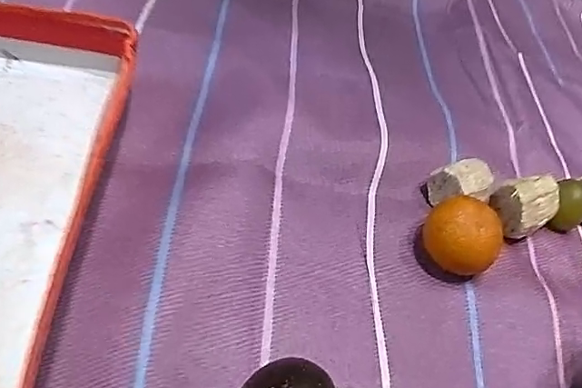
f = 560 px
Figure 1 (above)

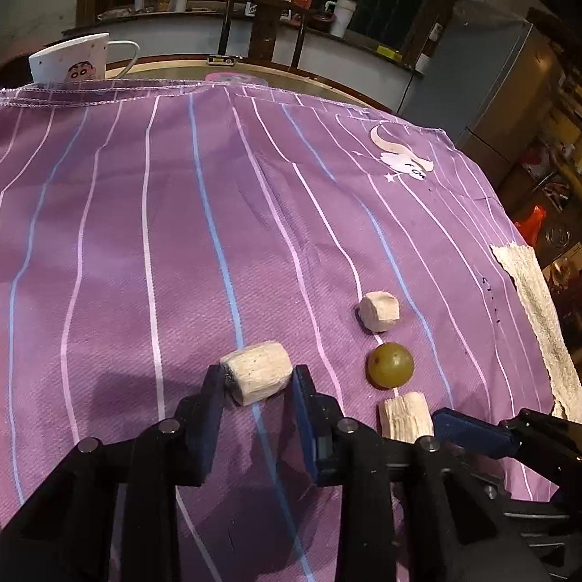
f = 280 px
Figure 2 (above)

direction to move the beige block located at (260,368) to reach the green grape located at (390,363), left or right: right
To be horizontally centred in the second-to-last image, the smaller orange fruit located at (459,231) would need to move left.
